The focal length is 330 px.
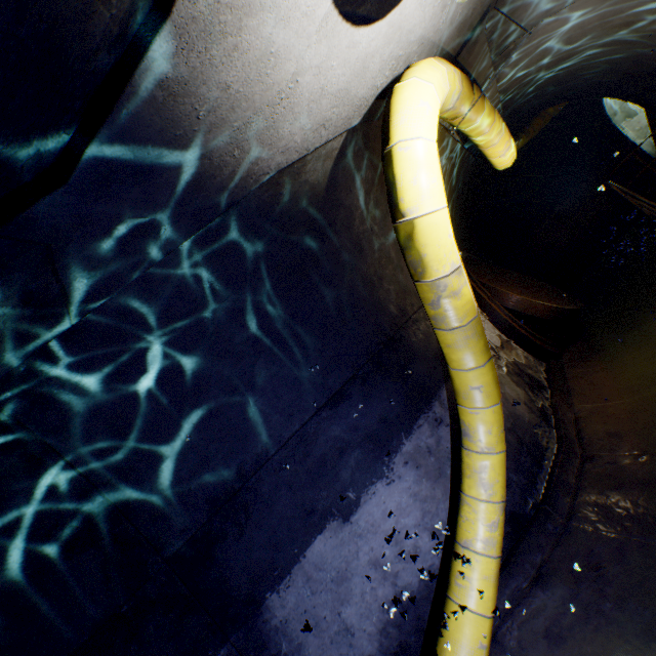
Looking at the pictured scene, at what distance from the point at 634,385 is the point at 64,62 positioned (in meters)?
6.93

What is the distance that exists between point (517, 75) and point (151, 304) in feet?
21.1

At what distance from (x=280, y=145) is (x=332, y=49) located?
0.63 m

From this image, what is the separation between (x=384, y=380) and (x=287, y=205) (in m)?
2.23

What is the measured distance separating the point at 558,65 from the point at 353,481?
7330mm

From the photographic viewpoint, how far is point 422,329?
442 centimetres

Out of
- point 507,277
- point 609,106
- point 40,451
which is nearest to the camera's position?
point 40,451

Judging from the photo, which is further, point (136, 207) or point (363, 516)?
point (363, 516)

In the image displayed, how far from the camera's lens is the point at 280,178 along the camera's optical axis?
2.73 metres

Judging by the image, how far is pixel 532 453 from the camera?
4094 mm

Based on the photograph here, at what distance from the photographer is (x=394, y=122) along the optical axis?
242 centimetres

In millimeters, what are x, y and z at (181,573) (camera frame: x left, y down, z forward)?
(1426, 2397, 3203)

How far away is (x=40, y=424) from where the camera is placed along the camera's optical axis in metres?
2.49

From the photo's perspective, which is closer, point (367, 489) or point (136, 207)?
point (136, 207)

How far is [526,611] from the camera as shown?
126 inches

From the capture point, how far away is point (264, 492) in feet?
11.5

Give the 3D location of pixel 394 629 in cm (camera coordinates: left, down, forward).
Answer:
(-67, 305, 332)

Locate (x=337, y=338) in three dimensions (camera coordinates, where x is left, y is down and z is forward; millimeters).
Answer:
(-112, 124, 3783)

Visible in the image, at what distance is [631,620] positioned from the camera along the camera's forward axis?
273cm

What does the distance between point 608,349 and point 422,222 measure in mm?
6087

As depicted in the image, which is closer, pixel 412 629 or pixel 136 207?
pixel 136 207

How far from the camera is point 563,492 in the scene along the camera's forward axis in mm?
3824

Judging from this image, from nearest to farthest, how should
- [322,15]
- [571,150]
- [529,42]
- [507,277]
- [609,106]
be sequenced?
[322,15]
[529,42]
[507,277]
[571,150]
[609,106]
